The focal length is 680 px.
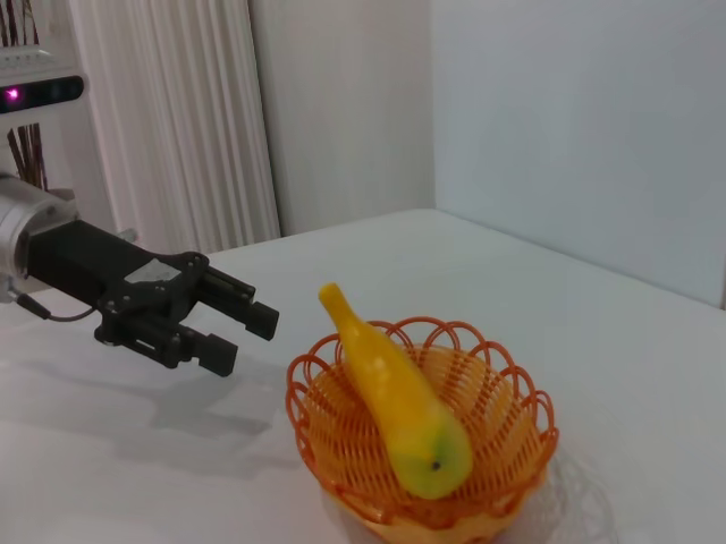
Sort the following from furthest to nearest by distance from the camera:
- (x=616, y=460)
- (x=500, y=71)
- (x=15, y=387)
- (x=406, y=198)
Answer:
(x=406, y=198)
(x=500, y=71)
(x=15, y=387)
(x=616, y=460)

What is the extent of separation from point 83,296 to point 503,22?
17.88 inches

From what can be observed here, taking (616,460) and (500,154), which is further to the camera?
(500,154)

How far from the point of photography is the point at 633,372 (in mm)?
433

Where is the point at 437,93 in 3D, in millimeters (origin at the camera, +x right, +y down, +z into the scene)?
(75, -203, 776)

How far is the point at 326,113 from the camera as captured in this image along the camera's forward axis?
1.220 metres

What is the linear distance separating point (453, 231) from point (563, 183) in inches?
6.13

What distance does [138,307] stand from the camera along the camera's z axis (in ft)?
1.203

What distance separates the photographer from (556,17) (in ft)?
1.918

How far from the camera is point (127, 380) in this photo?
1.587 feet

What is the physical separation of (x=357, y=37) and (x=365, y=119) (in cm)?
12.0

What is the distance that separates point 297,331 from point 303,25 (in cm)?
84.3

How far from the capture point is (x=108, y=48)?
1.330 m

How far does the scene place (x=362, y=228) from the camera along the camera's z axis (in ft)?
2.602

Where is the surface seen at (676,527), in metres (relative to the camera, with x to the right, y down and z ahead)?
(0.134, 0.112, 0.305)

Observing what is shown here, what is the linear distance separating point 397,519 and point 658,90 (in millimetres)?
388

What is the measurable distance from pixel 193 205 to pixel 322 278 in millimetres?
949

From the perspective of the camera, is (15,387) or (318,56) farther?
(318,56)

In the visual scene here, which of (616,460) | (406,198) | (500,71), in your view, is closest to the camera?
(616,460)

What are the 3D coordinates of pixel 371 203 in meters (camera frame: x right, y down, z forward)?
(0.001, -0.116, 1.128)

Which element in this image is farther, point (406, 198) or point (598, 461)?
point (406, 198)

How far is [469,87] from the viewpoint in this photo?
71.9cm

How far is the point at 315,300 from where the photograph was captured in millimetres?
592
